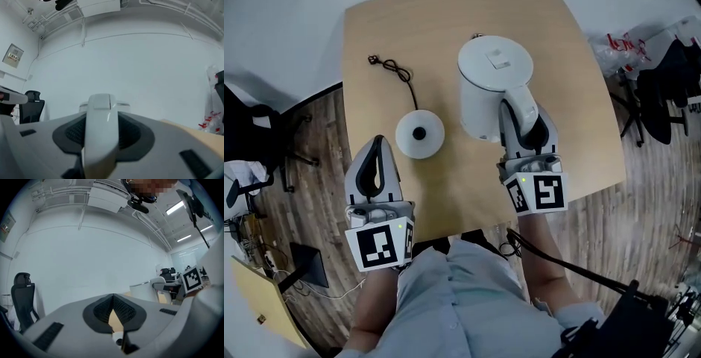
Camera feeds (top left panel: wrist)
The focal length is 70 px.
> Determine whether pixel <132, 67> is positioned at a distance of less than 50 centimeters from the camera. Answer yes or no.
No
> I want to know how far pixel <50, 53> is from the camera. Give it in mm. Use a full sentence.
Seen from the camera, pixel <50, 53> lies at a depth of 1048 millimeters.
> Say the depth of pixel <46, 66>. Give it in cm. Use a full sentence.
Seen from the camera, pixel <46, 66> lies at a depth of 100.5 centimeters.
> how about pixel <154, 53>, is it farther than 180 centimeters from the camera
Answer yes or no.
No
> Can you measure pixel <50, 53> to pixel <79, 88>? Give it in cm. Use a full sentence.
Between pixel <50, 53> and pixel <79, 88>, the distance is 128.0 centimeters.
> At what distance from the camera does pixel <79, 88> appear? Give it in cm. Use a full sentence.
Along the camera's viewing axis, pixel <79, 88> is 85.3 centimeters out.
